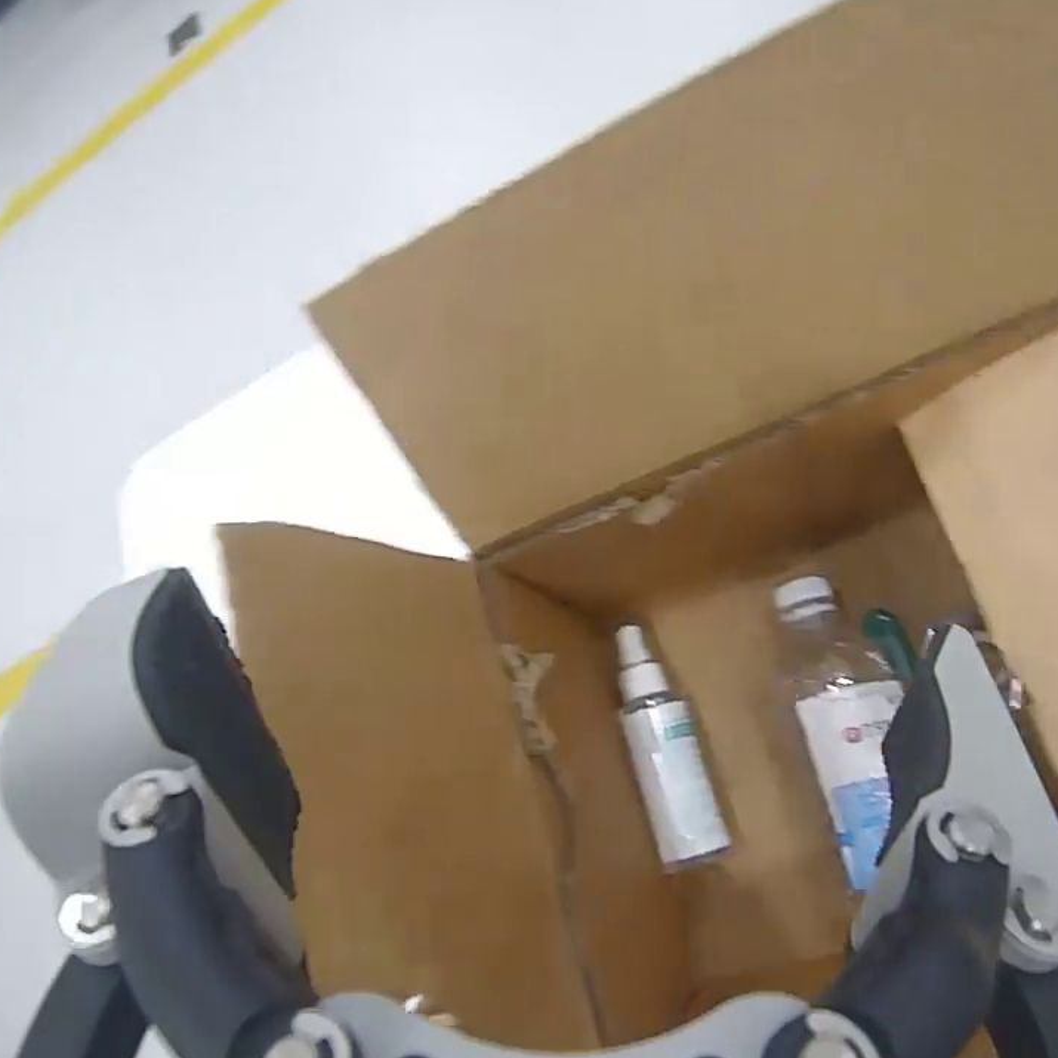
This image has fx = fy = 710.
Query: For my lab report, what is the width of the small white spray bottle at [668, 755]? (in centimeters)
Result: About 4.1 centimeters
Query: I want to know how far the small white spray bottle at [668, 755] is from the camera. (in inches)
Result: About 15.8 inches
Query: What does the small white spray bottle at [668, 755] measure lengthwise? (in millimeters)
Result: About 140 millimeters
